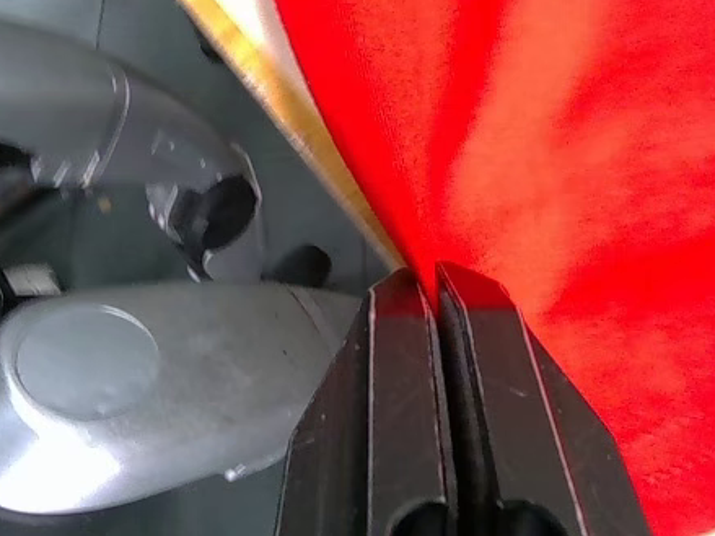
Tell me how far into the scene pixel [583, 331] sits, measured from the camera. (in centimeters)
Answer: 10.6cm
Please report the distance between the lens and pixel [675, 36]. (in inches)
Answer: 4.3in
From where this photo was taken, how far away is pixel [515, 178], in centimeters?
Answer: 10.6cm
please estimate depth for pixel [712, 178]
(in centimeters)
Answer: 10.7cm
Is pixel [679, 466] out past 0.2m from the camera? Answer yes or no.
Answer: No
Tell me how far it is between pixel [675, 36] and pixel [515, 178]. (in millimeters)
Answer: 41mm
